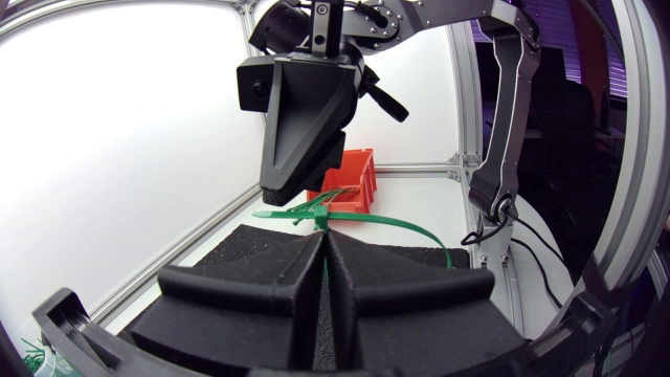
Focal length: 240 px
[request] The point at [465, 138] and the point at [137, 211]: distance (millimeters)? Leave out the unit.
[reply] 944
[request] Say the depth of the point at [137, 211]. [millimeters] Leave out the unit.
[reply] 471
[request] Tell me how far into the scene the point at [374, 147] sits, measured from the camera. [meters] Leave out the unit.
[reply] 0.808
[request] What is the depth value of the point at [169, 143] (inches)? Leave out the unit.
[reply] 22.3
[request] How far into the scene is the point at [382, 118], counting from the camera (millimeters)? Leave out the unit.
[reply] 754
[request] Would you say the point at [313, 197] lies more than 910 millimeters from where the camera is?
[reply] no
